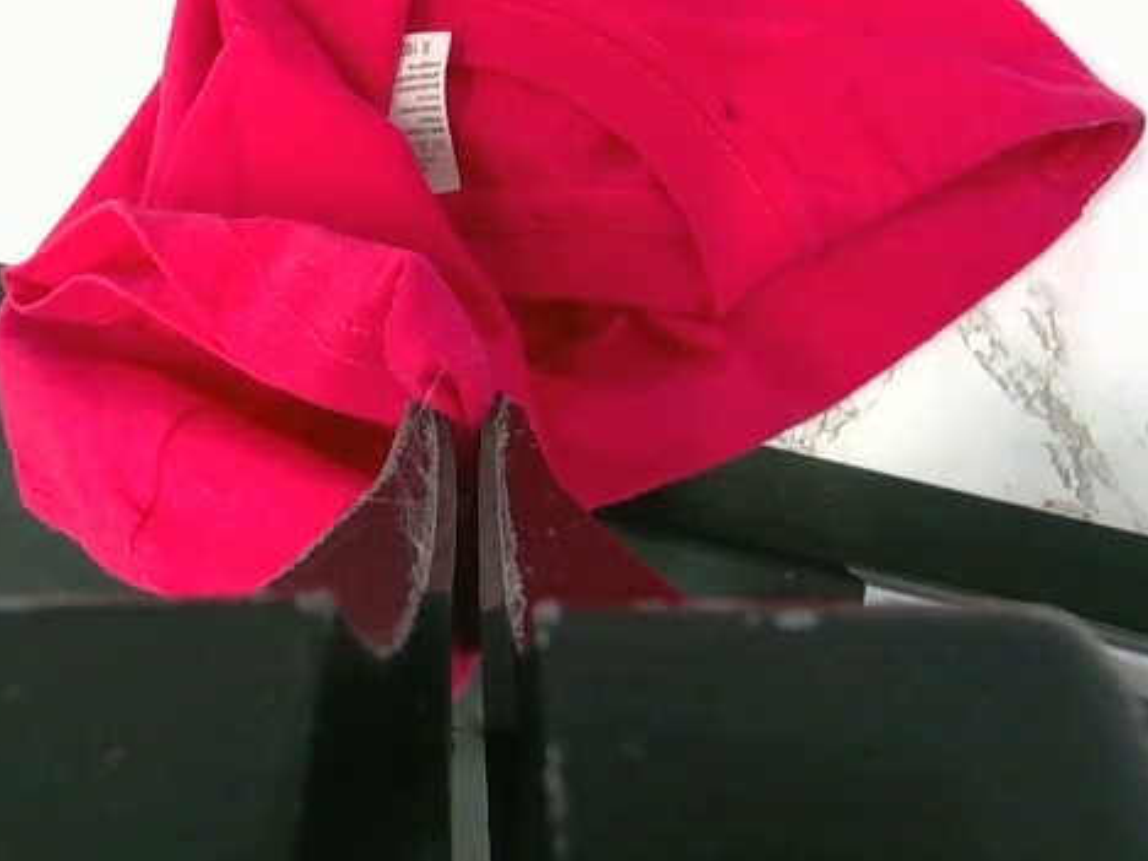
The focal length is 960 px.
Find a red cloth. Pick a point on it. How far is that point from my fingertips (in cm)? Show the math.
Where the fingertips would meet: at (473, 428), depth ≈ 14.9 cm
Red cloth: at (766, 131), depth ≈ 22.6 cm
Forward = object depth - fingertip depth = 22.6 - 14.9 = 7.7 cm
Right of the fingertips ≈ 6.8 cm
Down from the fingertips ≈ -5.9 cm
Distance = sqrt(forward^2 + right^2 + down^2) = sqrt(7.7^2 + 6.8^2 + (-5.9)^2) = 11.8 cm
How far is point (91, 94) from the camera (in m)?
0.277
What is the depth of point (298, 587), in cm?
8.0
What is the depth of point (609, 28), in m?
0.235
